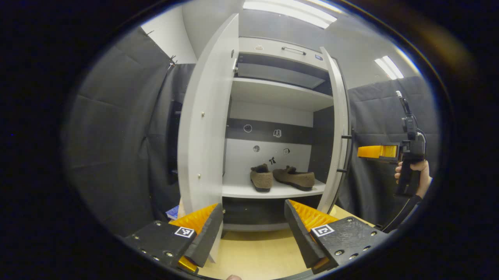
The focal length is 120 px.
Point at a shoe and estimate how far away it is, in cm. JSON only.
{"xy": [260, 175], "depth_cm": 44.0}
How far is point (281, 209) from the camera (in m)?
0.482
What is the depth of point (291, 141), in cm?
66.9
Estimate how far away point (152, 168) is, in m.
0.755
